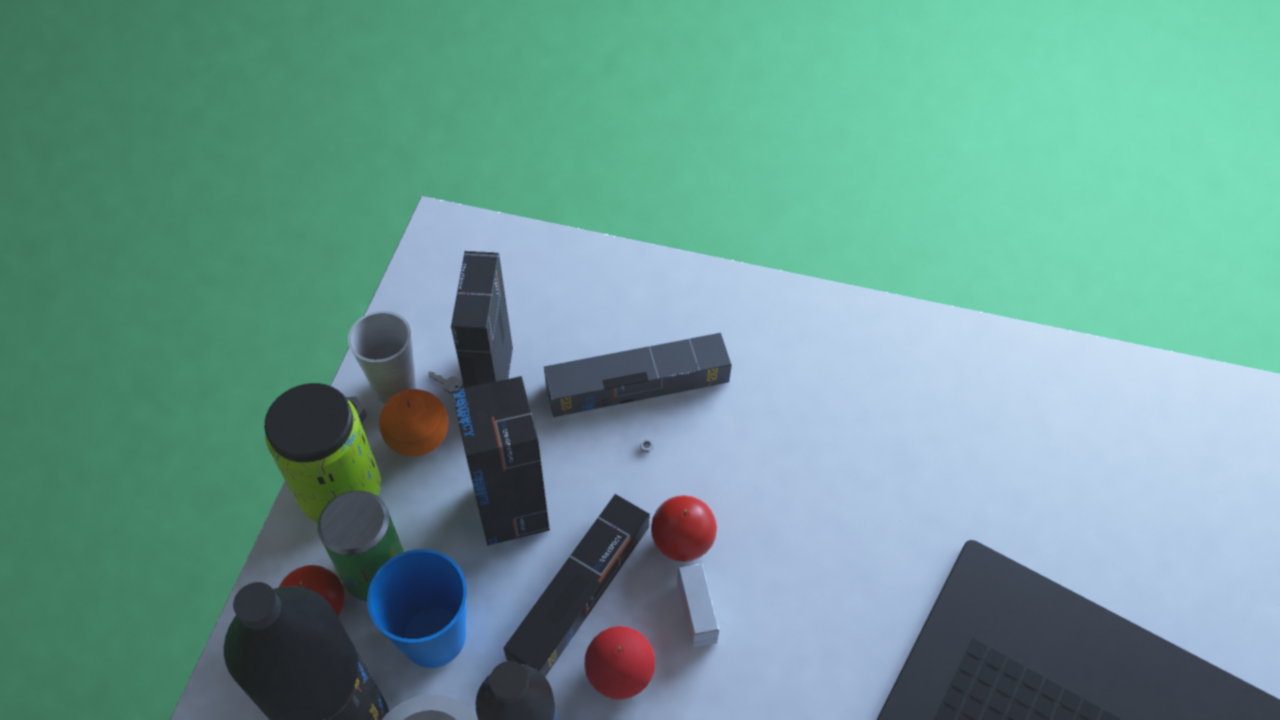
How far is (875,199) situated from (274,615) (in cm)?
193.0

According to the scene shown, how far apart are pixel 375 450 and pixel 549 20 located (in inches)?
72.01

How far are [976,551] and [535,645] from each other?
0.457 m

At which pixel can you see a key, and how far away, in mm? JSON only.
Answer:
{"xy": [448, 382], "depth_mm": 1293}

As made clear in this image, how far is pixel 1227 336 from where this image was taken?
232.3 cm

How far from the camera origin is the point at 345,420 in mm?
1097

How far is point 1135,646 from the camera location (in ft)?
3.687

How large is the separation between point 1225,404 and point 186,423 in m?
1.761

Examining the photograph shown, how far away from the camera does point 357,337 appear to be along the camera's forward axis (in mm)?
1223

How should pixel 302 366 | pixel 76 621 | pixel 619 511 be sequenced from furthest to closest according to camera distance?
pixel 302 366
pixel 76 621
pixel 619 511

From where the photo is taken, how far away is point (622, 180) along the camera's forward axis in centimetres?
253.7

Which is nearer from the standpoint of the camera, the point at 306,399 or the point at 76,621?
the point at 306,399

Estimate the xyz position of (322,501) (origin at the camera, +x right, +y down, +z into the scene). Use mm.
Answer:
(-316, 141, 1146)

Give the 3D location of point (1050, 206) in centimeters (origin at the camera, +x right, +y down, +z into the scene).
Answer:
(89.3, -33.4, 250.9)

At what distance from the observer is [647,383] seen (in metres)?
1.260

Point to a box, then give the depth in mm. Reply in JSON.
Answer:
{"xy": [503, 459], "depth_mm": 1050}

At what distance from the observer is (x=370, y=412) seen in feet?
4.181

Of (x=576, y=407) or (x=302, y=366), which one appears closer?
(x=576, y=407)

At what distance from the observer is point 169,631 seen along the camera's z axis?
1.962 metres
